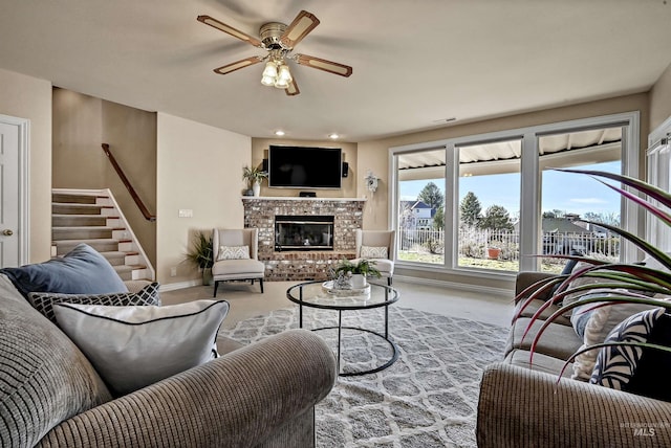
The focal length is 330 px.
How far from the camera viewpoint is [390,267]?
484 centimetres

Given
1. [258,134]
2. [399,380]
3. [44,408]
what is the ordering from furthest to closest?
[258,134] → [399,380] → [44,408]

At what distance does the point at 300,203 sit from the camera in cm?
603

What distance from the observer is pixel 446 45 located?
8.83ft

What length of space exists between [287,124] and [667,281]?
4957 mm

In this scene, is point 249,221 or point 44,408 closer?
point 44,408

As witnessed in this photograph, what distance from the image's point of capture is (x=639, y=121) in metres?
3.68

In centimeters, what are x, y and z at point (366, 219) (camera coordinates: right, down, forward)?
(58, -9, 611)

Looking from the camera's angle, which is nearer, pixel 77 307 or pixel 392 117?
pixel 77 307

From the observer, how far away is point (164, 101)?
412 cm

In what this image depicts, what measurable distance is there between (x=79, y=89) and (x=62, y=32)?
1434 mm

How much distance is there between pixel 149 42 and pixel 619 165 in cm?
520

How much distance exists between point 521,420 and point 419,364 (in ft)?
5.58

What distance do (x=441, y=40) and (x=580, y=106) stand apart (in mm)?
2624

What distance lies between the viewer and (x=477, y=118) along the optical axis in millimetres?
4695

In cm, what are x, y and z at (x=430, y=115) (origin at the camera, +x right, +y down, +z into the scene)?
(132, -151, 455)

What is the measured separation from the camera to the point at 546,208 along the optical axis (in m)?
4.41

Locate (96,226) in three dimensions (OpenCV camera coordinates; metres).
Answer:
(-3.72, 0.04, 5.10)

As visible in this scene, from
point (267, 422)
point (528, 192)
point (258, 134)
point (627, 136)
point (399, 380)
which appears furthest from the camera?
point (258, 134)

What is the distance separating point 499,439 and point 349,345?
1.98 metres

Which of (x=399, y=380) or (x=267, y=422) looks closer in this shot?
(x=267, y=422)

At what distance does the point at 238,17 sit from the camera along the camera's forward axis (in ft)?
7.74

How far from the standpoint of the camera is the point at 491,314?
3672 mm
